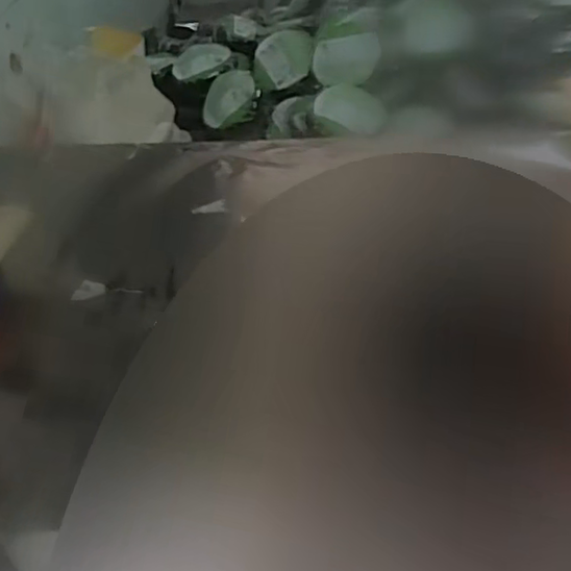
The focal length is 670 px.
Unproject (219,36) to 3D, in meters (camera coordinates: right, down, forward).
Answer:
(-0.185, -0.674, 1.737)

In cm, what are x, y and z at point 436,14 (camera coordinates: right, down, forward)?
(36.5, -69.3, 171.3)

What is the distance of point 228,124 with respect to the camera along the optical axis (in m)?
1.55

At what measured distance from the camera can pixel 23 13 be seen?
1288 mm

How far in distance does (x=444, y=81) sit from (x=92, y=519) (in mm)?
1355

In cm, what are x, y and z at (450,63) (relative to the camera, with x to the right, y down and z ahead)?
(39.6, -56.6, 171.8)

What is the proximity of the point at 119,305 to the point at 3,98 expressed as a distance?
65.2 centimetres

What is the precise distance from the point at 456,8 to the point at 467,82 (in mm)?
189

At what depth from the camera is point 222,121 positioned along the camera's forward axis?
5.055 ft

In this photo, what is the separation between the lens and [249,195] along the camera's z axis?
2.987ft

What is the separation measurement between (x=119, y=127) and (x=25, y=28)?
36.8cm

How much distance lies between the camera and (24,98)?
49.74 inches

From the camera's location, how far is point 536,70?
1.63 metres

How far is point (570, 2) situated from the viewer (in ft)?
5.30

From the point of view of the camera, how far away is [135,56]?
1.37m

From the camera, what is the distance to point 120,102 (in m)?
1.22
